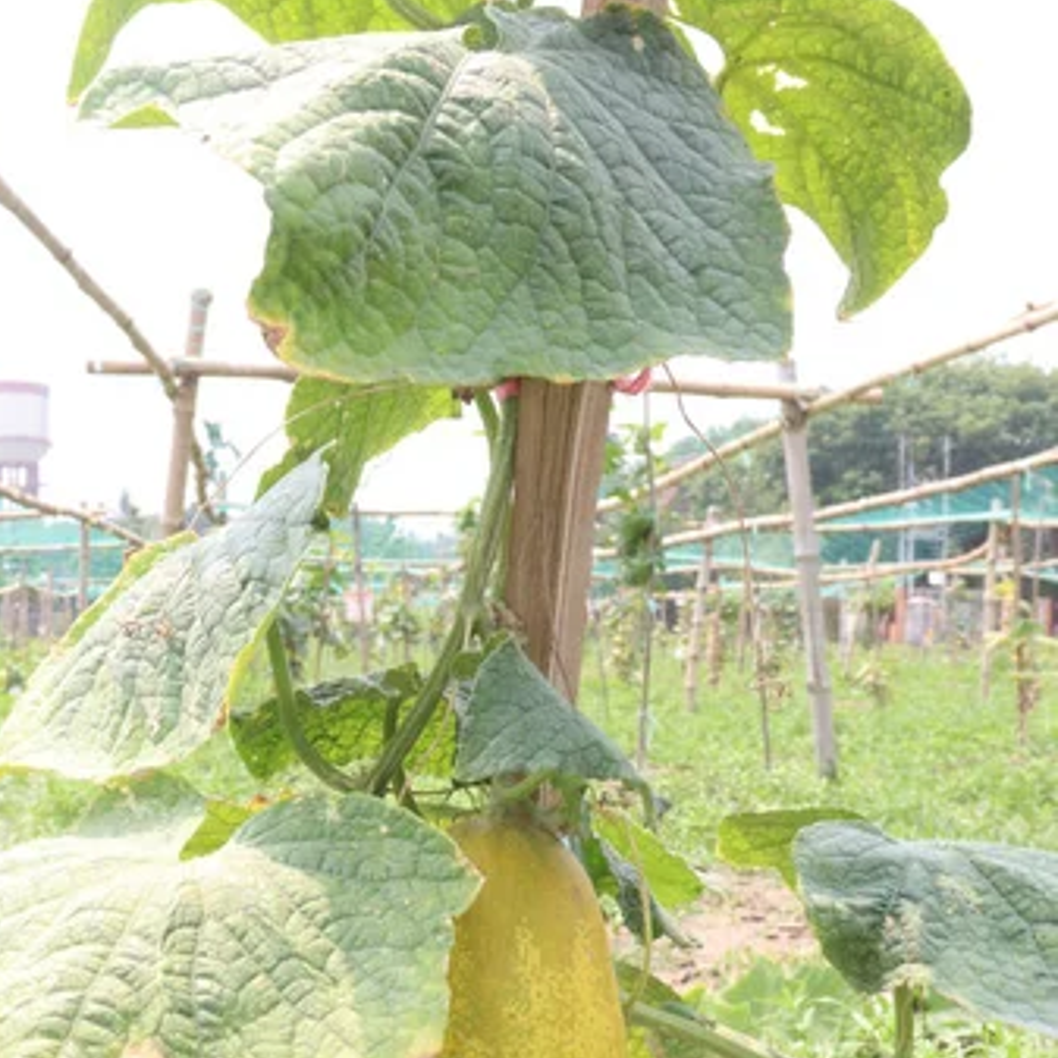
How much length does the large green leaf at (494, 196) have? Use inches. Roughly is fine.
Answer:
9
camera to the large green leaf at (494, 196) distance pls
Use inches. Roughly is fine.
Answer:
29
